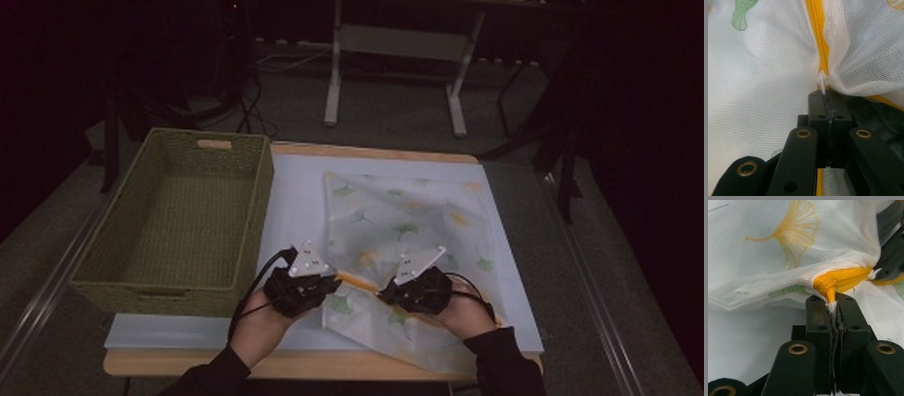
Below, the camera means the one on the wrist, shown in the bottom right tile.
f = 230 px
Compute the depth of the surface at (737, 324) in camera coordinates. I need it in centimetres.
22.9
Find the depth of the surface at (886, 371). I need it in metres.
0.062
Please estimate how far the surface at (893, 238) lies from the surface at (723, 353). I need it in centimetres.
18.2
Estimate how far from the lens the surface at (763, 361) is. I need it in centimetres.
21.0
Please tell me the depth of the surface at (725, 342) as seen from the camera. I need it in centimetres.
21.9
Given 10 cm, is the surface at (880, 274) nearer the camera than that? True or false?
False.
